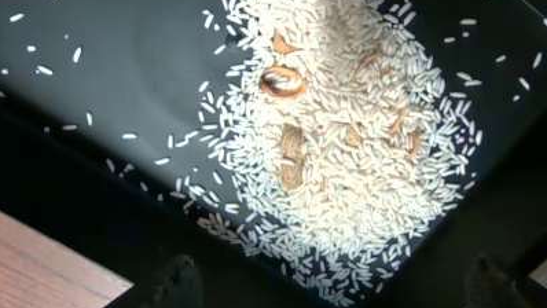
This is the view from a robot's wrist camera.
Question: pointing line of jaws within 2 in of the black tray at column 124, row 14
Return a boolean.
Answer: False

Question: Along the approach direction, how far must the gripper still advance to reach the black tray at column 124, row 14? (Unit: inches) Roughly is fine.
Answer: 4 in

